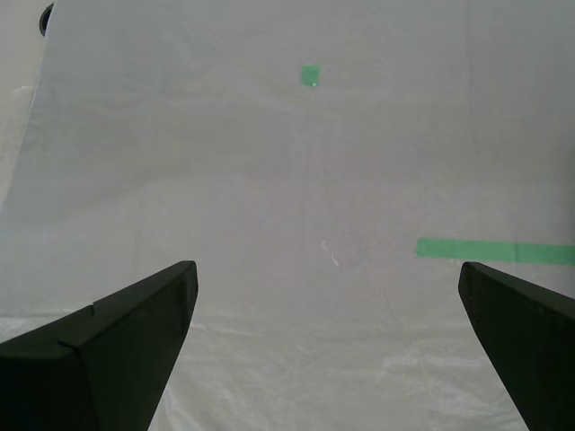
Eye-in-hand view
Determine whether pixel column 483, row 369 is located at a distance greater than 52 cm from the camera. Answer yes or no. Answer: No.
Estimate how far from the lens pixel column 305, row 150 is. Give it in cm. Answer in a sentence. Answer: The distance between the lens and pixel column 305, row 150 is 32.6 cm.
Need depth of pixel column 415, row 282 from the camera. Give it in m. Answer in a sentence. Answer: Relative to the camera, pixel column 415, row 282 sits at a depth of 0.292 m.
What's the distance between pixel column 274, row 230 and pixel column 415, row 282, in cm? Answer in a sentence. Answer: A string stretched from pixel column 274, row 230 to pixel column 415, row 282 would measure 12.7 cm.
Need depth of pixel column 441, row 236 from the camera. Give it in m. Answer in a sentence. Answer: Looking through the camera, pixel column 441, row 236 is about 0.300 m away.
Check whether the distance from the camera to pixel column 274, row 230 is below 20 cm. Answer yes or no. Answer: No.
